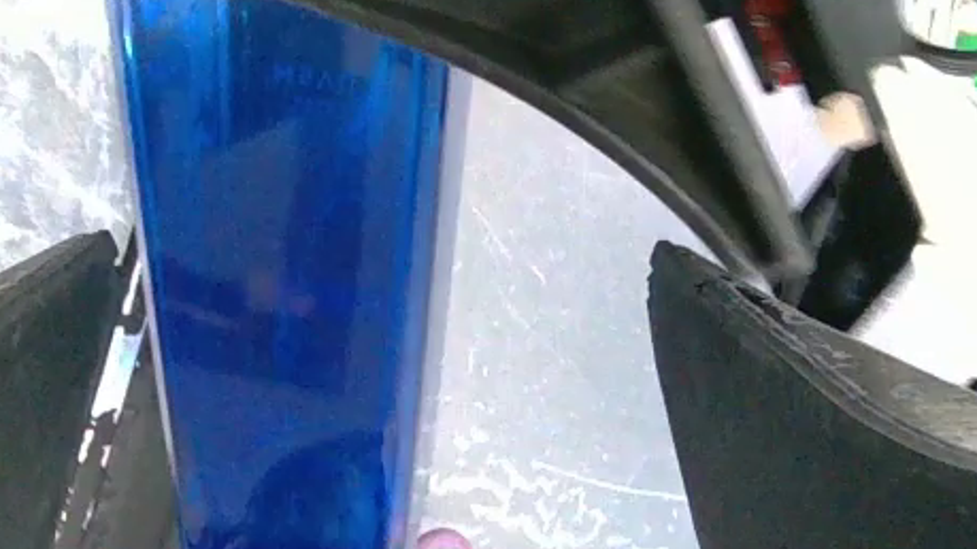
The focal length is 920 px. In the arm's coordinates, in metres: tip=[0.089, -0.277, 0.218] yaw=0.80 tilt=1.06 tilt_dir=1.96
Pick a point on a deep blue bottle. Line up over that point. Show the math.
Deep blue bottle: pixel (292, 115)
Going straight down, the gripper lands at: (314, 252)
Offset right in the image ≈ -0.009 m
Offset up in the image ≈ 0.023 m
Image right, in the arm's axes = (cos(yaw), sin(yaw)) = (cos(0.80), sin(0.80)) = (0.697, 0.717)
Image up, in the arm's axes = (-sin(yaw), cos(yaw)) = (-0.717, 0.697)
Move = offset right × image right + offset up × image up = -0.009 × (0.697, 0.717) + 0.023 × (-0.717, 0.697) = (-0.023, 0.010) m
New position = tip + move = (0.089, -0.277) + (-0.023, 0.010) = (0.066, -0.267) m
Length of the move = √((-0.023)² + 0.010²) = 0.025 m
Lined up to begin with (within 0.02 m)? 0.025 ≥ 0.02, so no
